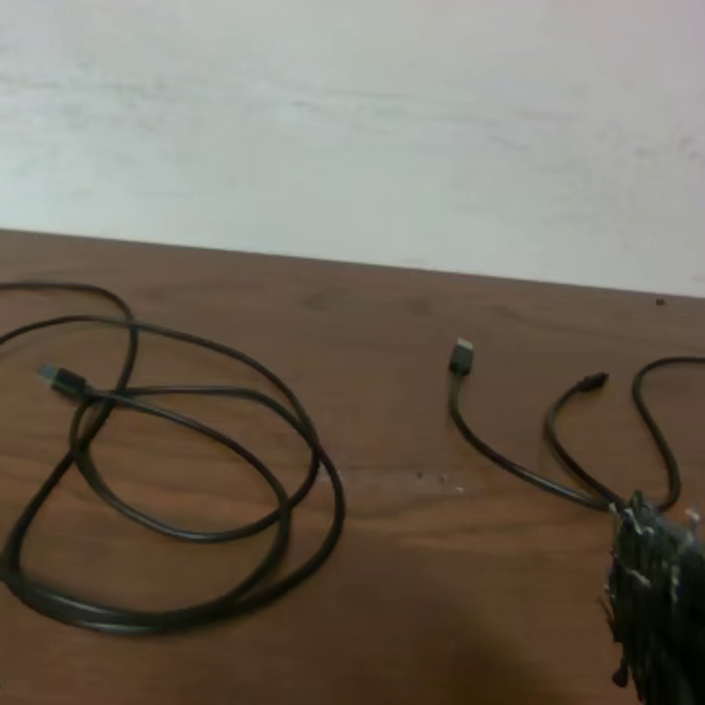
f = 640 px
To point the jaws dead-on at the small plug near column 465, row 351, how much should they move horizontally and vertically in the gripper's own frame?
0.134 m to the right, then 0.127 m down
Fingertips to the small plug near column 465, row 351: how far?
0.404 m
